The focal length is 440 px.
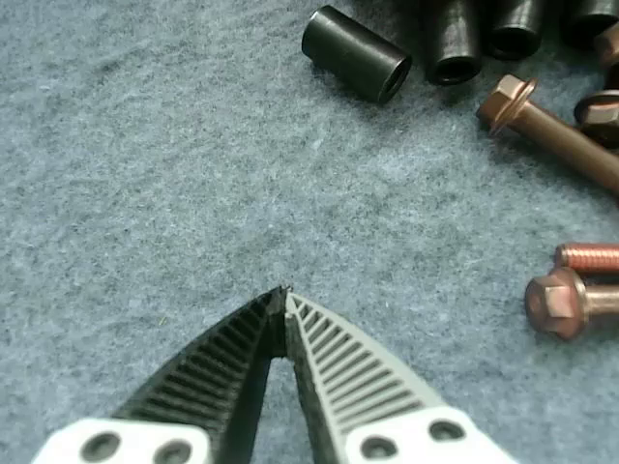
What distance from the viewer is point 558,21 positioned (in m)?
0.148

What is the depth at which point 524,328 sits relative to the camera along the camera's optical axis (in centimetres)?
13.3

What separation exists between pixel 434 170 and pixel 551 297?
0.171 feet

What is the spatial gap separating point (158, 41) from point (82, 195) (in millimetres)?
66

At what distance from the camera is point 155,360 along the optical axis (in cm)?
14.7

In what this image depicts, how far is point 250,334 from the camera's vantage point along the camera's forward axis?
0.108 m

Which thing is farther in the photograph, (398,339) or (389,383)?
(398,339)

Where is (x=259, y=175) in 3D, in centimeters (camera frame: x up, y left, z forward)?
(2.0, 1.8, 15.3)

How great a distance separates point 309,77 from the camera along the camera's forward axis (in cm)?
15.7

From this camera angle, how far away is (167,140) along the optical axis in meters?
0.161

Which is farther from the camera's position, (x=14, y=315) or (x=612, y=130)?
(x=14, y=315)

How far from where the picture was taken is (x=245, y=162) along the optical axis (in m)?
0.155

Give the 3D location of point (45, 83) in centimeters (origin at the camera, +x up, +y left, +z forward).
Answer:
(5.9, 10.4, 17.3)

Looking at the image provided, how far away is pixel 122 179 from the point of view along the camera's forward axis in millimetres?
161

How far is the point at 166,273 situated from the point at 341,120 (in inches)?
3.19

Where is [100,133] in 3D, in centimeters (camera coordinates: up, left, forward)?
(3.7, 7.9, 16.5)

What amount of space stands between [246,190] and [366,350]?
3.01 inches

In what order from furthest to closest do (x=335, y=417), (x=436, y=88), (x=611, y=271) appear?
(x=436, y=88) → (x=611, y=271) → (x=335, y=417)

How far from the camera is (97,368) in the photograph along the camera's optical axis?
0.149 metres

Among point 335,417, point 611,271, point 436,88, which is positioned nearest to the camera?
point 335,417

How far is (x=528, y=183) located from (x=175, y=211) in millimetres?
119

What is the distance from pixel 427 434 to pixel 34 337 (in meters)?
0.142

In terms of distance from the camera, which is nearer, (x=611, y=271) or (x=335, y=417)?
(x=335, y=417)
